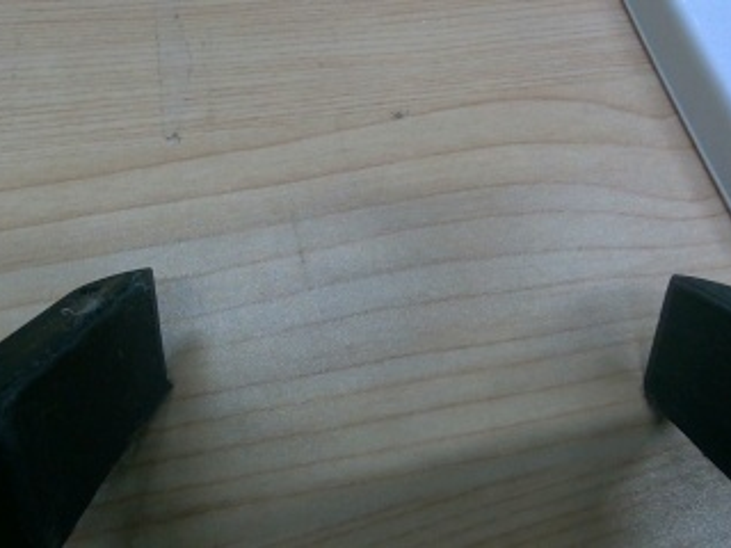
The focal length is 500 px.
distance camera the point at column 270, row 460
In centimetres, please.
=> 8.9 centimetres
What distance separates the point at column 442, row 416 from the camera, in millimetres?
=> 93 millimetres
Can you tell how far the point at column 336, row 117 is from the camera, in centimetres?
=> 12.3 centimetres
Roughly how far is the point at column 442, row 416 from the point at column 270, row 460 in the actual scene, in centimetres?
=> 3.3 centimetres
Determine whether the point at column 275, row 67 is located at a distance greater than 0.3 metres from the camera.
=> No
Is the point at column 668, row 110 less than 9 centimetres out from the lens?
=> No
